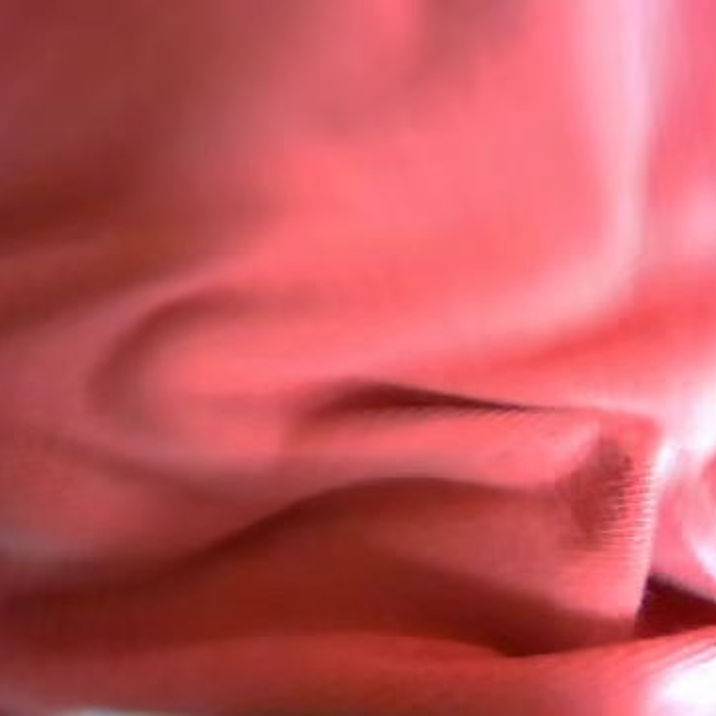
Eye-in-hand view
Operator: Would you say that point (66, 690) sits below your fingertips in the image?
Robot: yes
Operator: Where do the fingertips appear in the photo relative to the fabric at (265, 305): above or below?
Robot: below
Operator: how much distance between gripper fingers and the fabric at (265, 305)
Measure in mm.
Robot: approximately 44 millimeters
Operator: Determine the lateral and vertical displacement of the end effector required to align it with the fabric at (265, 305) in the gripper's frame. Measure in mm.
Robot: 12 millimeters left and 42 millimeters up
